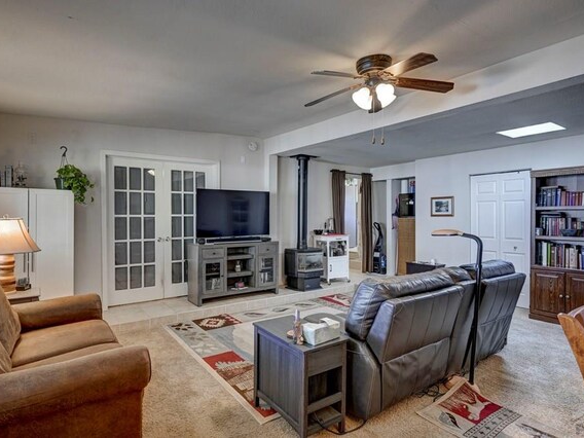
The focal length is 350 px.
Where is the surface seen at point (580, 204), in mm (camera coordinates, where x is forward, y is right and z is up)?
(4565, 3656, 189)

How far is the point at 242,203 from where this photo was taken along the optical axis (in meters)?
5.31

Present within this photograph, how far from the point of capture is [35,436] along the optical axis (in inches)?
57.1

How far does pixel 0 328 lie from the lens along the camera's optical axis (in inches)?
77.7

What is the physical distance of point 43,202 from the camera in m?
3.85

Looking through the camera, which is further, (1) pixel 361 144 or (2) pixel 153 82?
(1) pixel 361 144

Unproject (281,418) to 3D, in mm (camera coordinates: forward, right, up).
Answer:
(2259, -71, -1281)

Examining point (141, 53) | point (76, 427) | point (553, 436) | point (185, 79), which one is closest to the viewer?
point (76, 427)

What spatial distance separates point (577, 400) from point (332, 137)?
3358 millimetres

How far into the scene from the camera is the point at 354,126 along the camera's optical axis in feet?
13.6

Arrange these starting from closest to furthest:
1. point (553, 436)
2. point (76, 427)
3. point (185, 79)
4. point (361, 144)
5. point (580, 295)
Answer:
point (76, 427) → point (553, 436) → point (185, 79) → point (580, 295) → point (361, 144)

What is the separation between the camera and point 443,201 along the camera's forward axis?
253 inches

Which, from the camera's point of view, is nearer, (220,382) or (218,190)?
(220,382)

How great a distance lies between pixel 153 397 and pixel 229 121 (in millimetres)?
3361

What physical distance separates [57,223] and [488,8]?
14.4 ft

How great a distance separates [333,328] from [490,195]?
4.79m

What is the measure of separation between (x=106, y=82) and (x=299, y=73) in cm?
177

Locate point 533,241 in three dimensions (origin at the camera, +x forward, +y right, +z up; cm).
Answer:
(477, 321, -29)

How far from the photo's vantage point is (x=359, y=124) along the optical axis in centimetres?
407

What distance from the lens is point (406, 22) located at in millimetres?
2181

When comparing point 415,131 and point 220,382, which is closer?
point 220,382

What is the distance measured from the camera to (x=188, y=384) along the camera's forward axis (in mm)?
2741

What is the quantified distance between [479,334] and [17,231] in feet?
13.0
